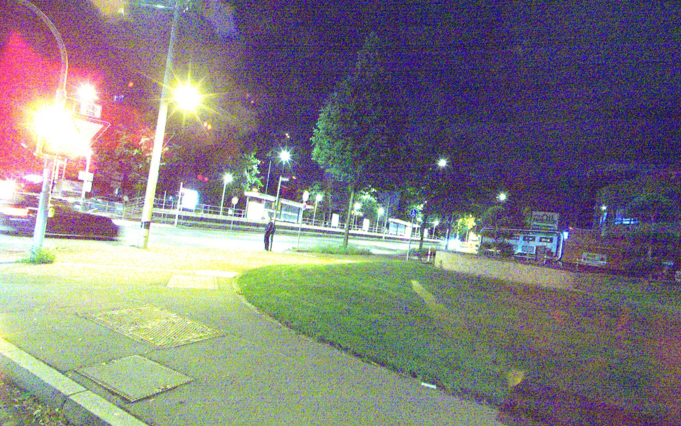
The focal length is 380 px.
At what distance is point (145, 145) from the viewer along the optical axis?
45.5 metres

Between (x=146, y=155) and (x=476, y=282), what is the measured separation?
4721 cm

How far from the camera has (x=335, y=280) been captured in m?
7.68

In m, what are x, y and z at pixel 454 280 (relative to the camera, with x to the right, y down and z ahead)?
(2.11, 1.19, 7.02)

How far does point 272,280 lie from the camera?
26.9ft

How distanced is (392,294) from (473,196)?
39958 mm

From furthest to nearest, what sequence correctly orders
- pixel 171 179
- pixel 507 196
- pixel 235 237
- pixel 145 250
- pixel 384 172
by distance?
pixel 171 179, pixel 507 196, pixel 235 237, pixel 384 172, pixel 145 250

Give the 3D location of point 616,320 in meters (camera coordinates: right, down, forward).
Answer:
(4.11, 1.54, 5.63)

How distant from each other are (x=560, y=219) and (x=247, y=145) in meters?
48.8

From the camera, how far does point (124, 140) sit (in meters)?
44.1

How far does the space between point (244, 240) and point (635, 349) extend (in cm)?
2342

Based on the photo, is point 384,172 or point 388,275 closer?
point 388,275

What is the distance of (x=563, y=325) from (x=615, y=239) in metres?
61.0

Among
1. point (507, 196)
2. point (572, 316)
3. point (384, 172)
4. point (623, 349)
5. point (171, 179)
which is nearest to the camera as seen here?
point (623, 349)

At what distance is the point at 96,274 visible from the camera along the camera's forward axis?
24.8ft

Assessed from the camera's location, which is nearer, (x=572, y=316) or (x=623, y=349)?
(x=623, y=349)

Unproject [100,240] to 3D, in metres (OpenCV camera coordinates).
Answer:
(-9.45, 1.03, 14.94)

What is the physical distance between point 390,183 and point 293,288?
20383mm

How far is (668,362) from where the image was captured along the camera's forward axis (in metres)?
4.47

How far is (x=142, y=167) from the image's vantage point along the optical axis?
4604cm

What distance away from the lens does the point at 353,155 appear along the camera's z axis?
909 inches

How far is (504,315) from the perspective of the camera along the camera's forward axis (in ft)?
18.4

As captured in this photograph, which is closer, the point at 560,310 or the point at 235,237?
the point at 560,310
